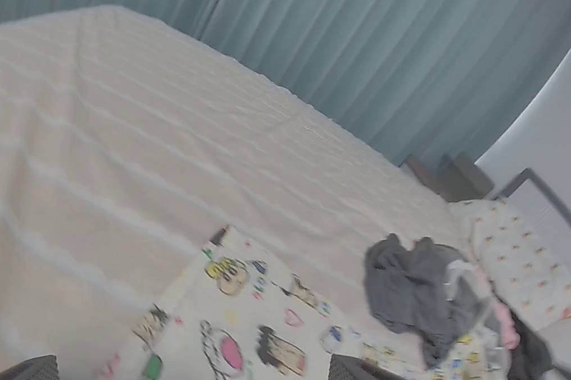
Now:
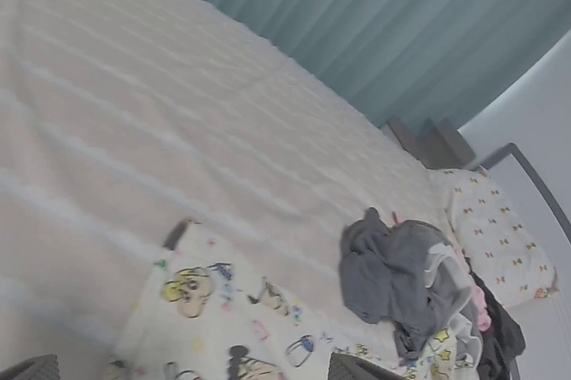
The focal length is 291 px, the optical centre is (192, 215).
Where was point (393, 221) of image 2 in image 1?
[413, 245]
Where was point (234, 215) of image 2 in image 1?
[267, 232]
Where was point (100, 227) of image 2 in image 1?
[159, 232]
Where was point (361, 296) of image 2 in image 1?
[386, 306]
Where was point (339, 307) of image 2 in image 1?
[366, 316]
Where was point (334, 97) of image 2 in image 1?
[352, 138]
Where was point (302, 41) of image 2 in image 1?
[319, 89]
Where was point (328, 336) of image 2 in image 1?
[356, 331]
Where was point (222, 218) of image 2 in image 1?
[258, 233]
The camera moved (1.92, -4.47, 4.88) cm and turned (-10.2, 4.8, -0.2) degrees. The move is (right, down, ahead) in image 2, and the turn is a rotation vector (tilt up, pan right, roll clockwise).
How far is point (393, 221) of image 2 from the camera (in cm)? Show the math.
Match in image 1: (413, 245)
Lens distortion: too large to triangulate
Estimated depth: about 57.8 cm
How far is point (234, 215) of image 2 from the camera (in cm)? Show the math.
Match in image 1: (267, 232)
Lens distortion: small
With the camera's turn undone = (267, 232) rotated by (10.2, -4.8, 0.2) degrees = (242, 180)
Parallax in y = 180 - 215 = -35 px
Pixels from centre = 180 - 215 = -35 px
Depth = (focal length * move down - pixels from centre * move ahead) / parallax = (291 * (-4.47) - (-35) * 4.88) / (-35) = (-1300.77 - (-170.8)) / (-35) = -1129.97 / (-35) = 32.3 cm
